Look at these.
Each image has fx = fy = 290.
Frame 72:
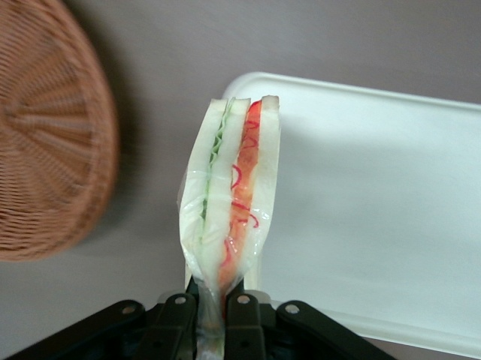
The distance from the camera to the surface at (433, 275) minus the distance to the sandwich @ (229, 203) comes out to 16 centimeters.
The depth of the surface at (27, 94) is 28 centimeters.
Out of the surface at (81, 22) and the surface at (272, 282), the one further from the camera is the surface at (272, 282).
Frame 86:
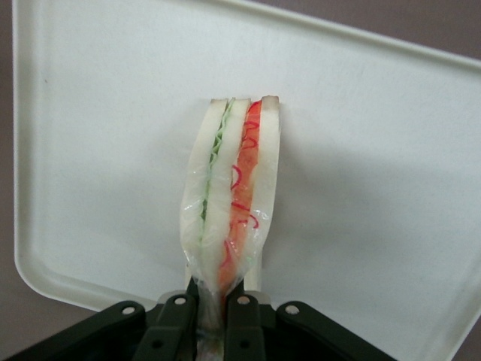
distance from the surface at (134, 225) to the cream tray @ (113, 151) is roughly 6 centimeters
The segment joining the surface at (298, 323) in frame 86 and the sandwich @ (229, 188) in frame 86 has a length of 7 centimeters.
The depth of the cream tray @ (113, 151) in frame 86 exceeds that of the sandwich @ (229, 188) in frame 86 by 8 centimeters.
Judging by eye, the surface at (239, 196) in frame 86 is 15 centimeters from the camera.
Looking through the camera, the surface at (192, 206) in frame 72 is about 14 centimeters away.
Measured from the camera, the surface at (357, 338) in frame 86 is 9 centimeters away.
